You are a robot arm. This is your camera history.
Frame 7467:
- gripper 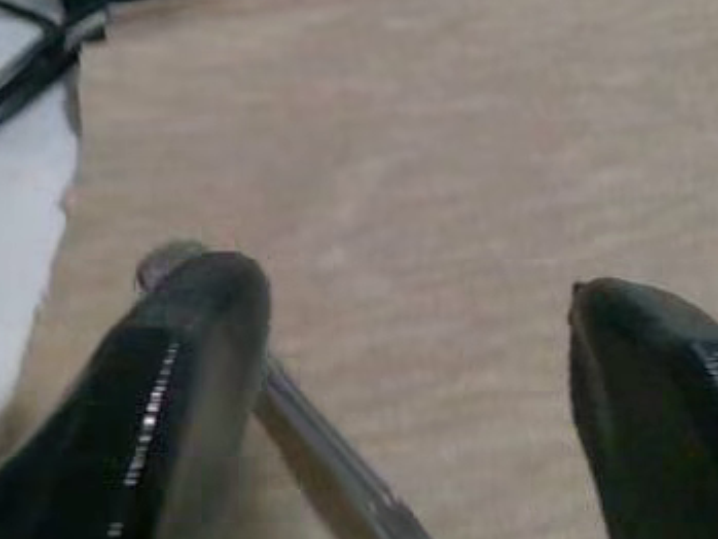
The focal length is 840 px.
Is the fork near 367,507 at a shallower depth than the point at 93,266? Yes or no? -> yes
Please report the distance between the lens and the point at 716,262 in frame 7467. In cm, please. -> about 22.3 centimeters
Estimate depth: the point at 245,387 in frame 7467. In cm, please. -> about 9.2 centimeters
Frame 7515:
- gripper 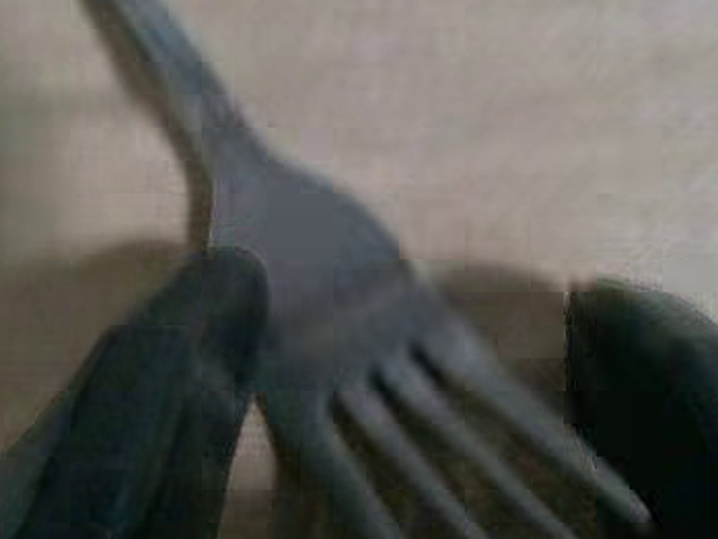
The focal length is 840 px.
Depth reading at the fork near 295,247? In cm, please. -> about 11.6 centimeters
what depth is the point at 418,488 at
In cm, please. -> about 9.6 centimeters
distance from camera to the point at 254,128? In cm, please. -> about 12.8 centimeters
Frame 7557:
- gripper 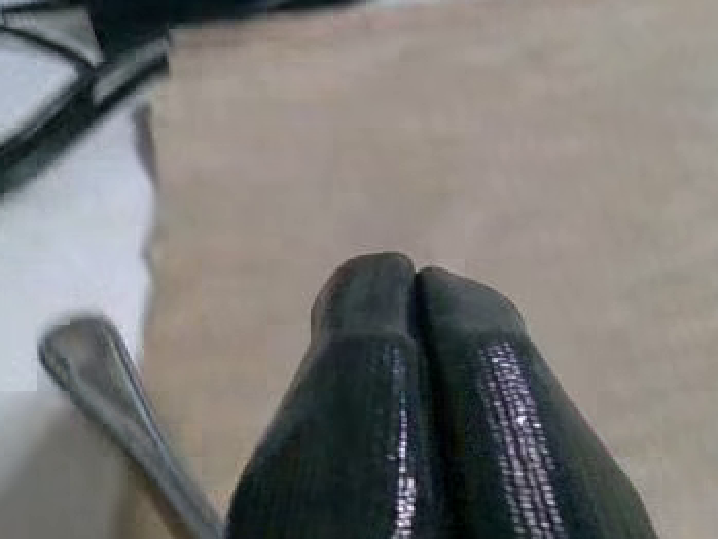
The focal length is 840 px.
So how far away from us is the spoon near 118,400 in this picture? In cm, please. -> about 21.4 centimeters
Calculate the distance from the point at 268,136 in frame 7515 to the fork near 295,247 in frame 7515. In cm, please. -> about 2.1 centimeters
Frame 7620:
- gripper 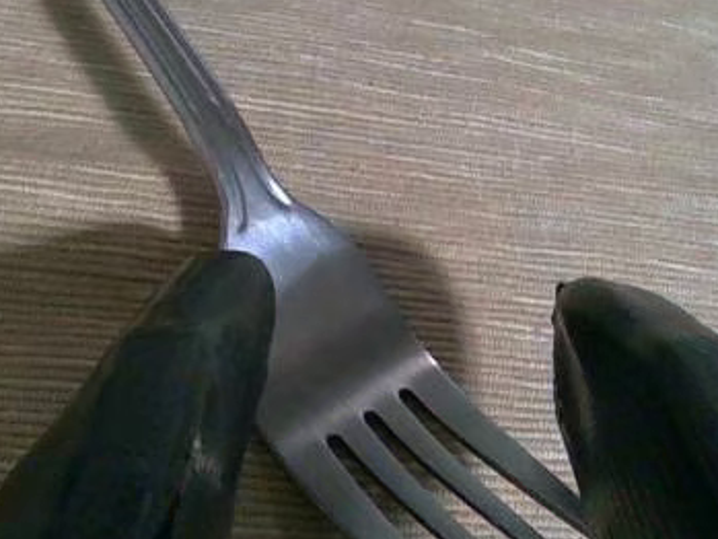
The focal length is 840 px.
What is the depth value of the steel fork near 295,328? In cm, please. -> about 11.1 centimeters
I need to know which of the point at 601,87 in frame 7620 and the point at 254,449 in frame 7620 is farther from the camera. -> the point at 601,87 in frame 7620
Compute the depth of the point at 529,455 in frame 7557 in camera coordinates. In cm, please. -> about 6.4 centimeters
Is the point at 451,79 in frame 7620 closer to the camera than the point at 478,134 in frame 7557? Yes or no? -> yes
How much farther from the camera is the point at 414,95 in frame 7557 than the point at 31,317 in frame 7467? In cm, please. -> 7.7 centimeters
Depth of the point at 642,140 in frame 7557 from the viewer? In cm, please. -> about 27.9 centimeters
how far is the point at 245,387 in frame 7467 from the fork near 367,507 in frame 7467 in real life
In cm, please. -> about 9.1 centimeters
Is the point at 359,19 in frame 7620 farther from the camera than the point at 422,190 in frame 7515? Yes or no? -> yes
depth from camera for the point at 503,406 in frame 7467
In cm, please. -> about 19.3 centimeters
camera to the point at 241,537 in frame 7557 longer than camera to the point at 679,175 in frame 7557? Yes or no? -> no
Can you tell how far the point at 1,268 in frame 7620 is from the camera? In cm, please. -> about 10.9 centimeters
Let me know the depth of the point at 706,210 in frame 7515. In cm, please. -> about 12.3 centimeters
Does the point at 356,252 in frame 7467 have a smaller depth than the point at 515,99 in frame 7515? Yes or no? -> no
